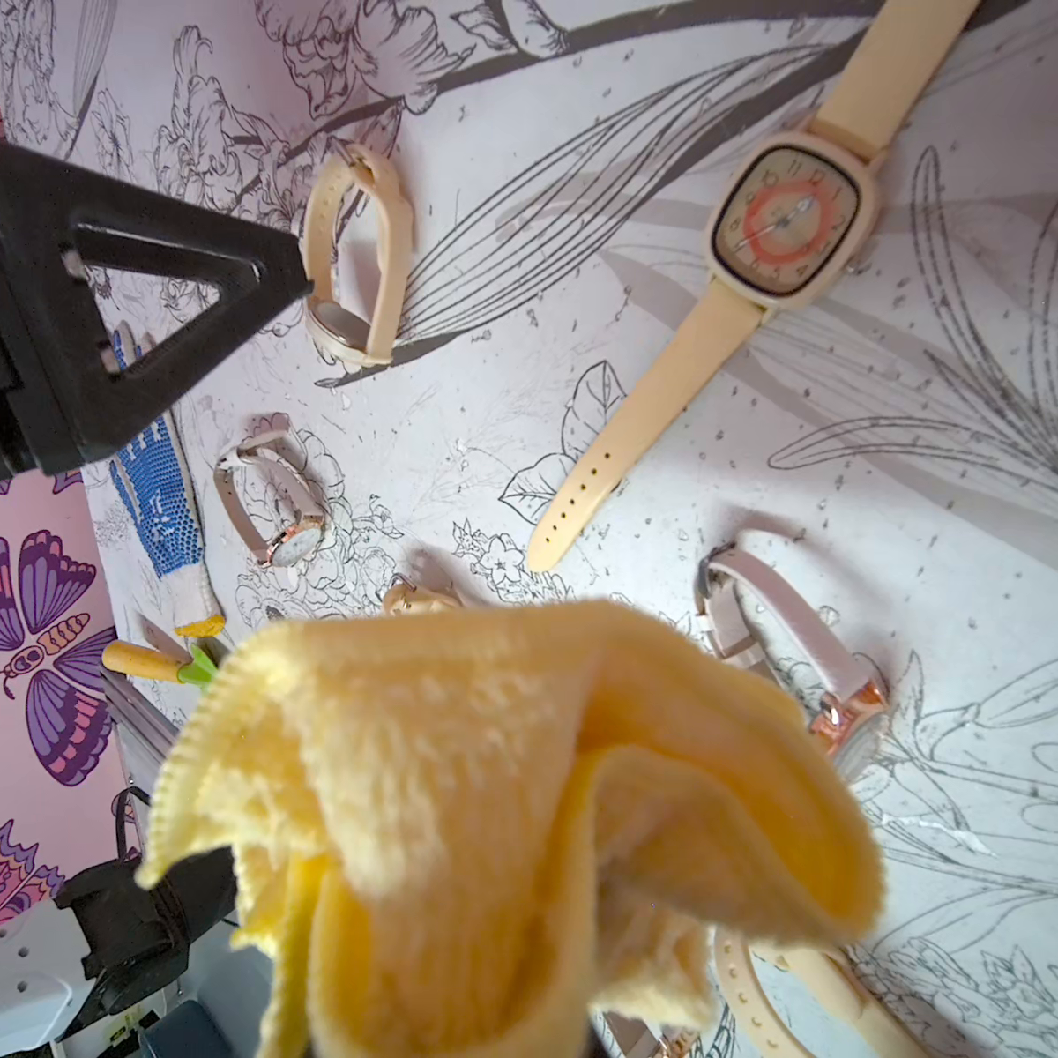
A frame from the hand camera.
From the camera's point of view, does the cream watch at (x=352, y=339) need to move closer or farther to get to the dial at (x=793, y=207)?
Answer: Closer
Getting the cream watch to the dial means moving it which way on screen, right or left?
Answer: Right
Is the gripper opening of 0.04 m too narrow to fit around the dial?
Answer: No
